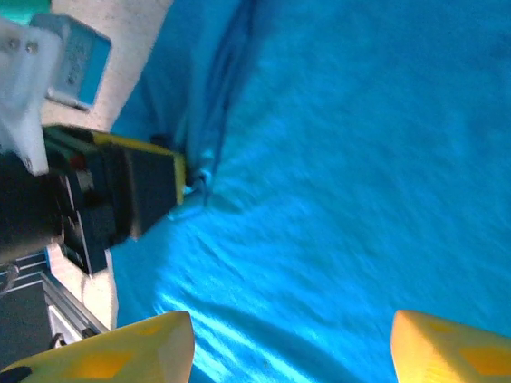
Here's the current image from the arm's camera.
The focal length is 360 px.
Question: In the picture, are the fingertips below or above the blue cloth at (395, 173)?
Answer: The fingertips appear below the blue cloth at (395, 173) in the picture.

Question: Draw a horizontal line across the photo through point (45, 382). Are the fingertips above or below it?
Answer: In the photo, the fingertips are above point (45, 382).

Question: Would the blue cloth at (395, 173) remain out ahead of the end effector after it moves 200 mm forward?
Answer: No

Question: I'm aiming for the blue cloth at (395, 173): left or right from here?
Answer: Going by the photo, right.

